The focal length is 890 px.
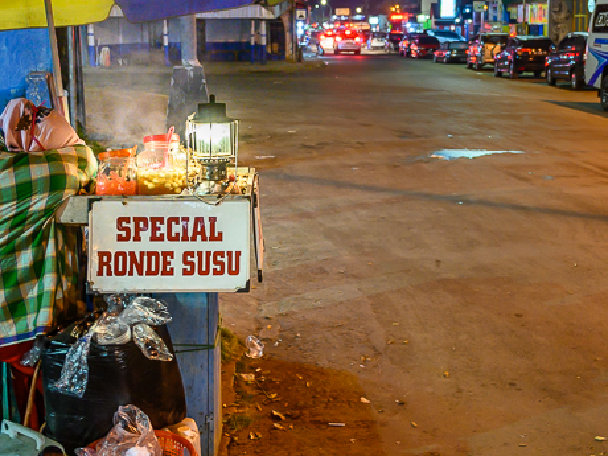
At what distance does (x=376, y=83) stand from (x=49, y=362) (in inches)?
1073

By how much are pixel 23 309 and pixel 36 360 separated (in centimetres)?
23

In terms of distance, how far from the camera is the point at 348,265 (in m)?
7.99

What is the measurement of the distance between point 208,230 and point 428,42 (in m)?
48.8

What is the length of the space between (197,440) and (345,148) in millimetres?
11296

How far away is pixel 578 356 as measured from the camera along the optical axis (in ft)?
19.3

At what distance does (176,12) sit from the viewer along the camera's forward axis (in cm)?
580

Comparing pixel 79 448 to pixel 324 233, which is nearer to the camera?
pixel 79 448

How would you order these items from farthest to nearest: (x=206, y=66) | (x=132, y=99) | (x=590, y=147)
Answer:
(x=206, y=66)
(x=132, y=99)
(x=590, y=147)

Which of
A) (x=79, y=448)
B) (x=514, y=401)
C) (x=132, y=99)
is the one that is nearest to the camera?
(x=79, y=448)

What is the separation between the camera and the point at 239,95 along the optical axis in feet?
87.9

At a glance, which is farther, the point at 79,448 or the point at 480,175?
the point at 480,175

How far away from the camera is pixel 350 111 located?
20825 millimetres

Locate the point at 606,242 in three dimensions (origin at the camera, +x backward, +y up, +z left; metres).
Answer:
(-8.65, -0.14, -2.93)

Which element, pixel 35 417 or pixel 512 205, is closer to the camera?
pixel 35 417

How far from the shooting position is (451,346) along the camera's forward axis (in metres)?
6.05

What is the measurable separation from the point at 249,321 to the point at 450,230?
3299mm

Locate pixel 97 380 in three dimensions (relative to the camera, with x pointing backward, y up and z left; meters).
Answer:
(-3.68, -0.62, 0.85)

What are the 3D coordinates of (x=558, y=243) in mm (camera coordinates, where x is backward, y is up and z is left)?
(-8618, -152, -2456)

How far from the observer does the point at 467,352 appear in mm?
5960

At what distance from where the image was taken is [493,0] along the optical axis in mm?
68073

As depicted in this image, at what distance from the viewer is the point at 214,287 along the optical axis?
3990 millimetres

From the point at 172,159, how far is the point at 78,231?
23.2 inches
